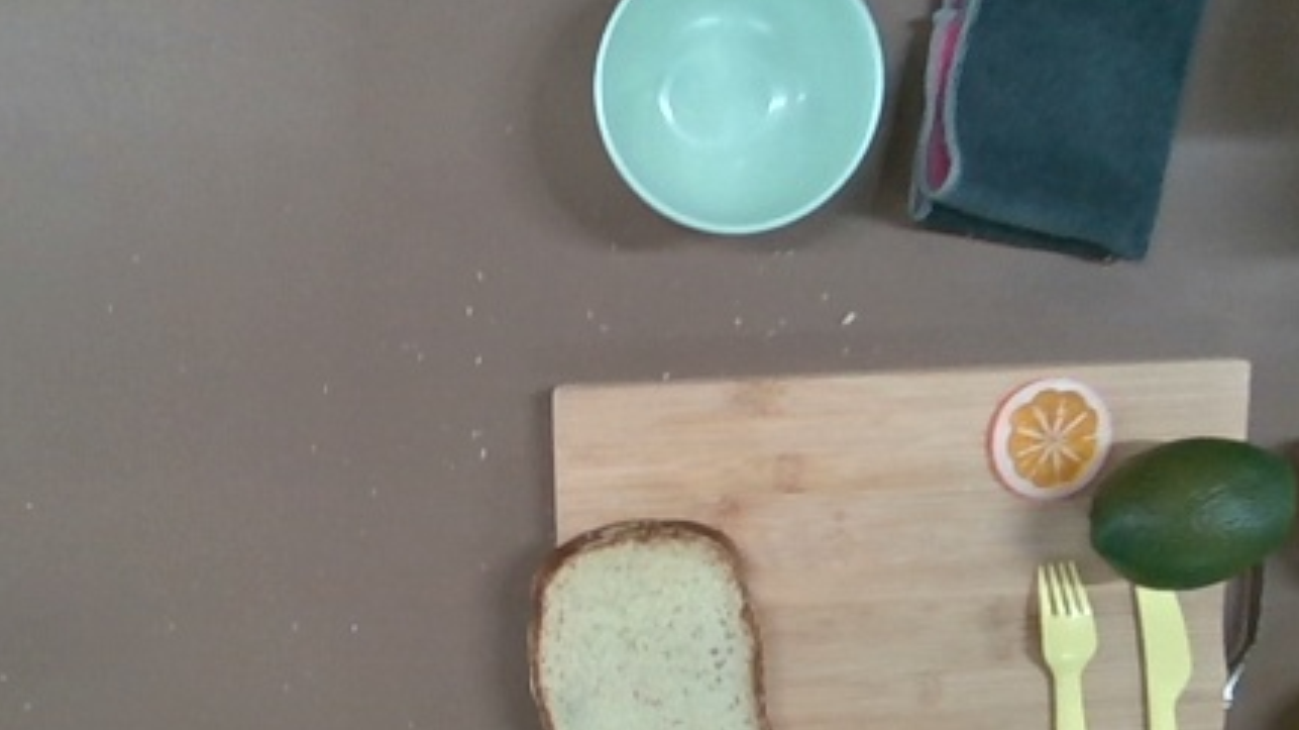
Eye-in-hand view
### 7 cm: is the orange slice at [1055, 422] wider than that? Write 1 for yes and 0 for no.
0

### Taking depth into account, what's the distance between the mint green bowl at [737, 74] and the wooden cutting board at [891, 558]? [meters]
0.238 m

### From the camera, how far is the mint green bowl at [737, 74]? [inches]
20.4 in

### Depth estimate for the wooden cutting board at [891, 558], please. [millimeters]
560 mm

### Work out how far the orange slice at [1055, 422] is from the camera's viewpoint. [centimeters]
54.4 cm

